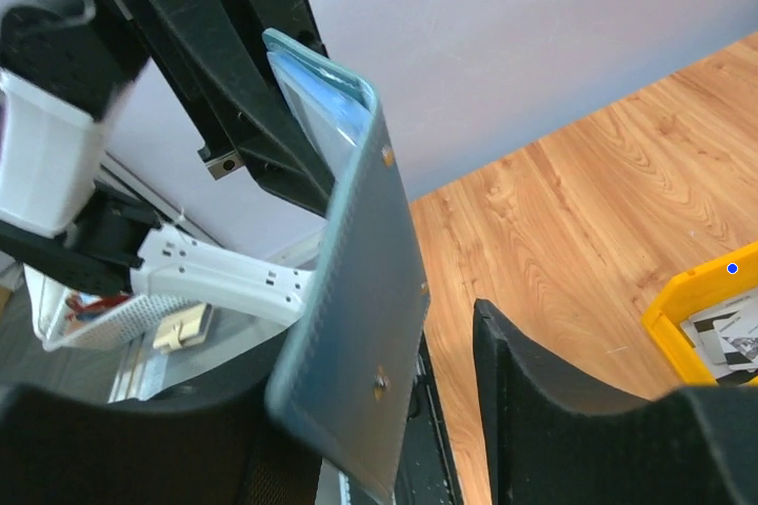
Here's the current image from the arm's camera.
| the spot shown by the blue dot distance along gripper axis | 18.3 cm |
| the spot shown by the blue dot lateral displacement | right 29.7 cm |
